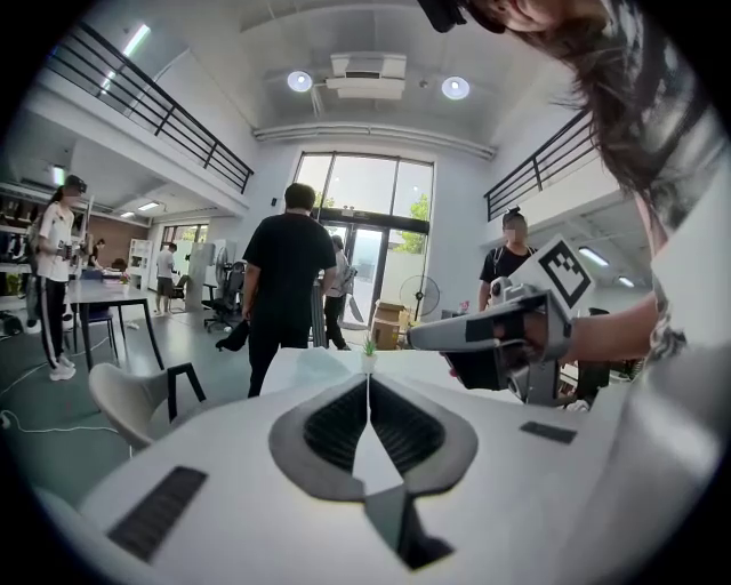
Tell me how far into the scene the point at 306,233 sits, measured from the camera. Around 0.93 meters
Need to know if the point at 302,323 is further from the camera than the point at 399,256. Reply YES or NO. NO
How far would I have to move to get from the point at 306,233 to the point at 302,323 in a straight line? Around 0.54 meters
